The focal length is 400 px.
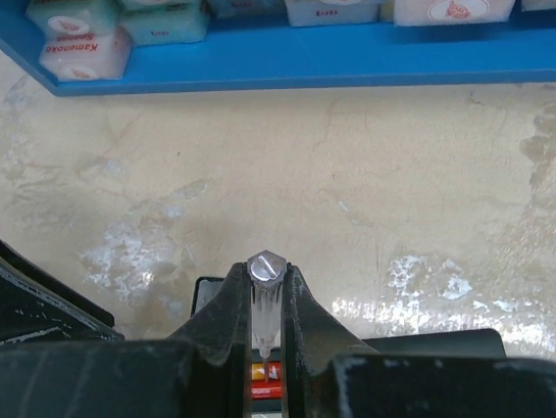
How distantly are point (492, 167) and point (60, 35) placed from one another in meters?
0.35

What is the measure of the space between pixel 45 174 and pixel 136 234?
0.385ft

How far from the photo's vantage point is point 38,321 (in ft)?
0.59

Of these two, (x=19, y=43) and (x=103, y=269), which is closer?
(x=103, y=269)

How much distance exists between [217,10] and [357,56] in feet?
0.41

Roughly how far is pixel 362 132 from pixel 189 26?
0.17 metres

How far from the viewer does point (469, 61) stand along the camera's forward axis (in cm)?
28.3

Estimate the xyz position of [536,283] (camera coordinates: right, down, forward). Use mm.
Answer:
(151, 44, 233)

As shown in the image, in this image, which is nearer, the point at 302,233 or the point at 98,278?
the point at 302,233

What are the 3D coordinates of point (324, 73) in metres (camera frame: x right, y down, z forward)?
(0.035, -0.102, 0.306)

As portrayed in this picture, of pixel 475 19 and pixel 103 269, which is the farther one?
pixel 103 269

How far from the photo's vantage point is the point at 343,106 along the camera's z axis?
306mm

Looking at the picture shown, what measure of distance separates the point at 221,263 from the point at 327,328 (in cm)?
19.8

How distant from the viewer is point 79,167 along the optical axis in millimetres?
343

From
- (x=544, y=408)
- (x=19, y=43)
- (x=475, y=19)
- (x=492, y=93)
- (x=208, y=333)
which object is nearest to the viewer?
(x=544, y=408)

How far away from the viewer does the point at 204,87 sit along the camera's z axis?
336 mm

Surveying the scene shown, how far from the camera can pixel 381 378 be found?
33 mm

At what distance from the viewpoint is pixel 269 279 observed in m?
0.13

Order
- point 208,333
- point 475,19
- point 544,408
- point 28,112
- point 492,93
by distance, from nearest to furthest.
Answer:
point 544,408 < point 208,333 < point 475,19 < point 492,93 < point 28,112

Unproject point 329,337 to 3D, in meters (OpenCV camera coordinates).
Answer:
(0.011, 0.027, 0.084)

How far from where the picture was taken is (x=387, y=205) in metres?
0.27

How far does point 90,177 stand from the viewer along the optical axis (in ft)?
1.10

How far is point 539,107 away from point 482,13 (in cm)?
7.5
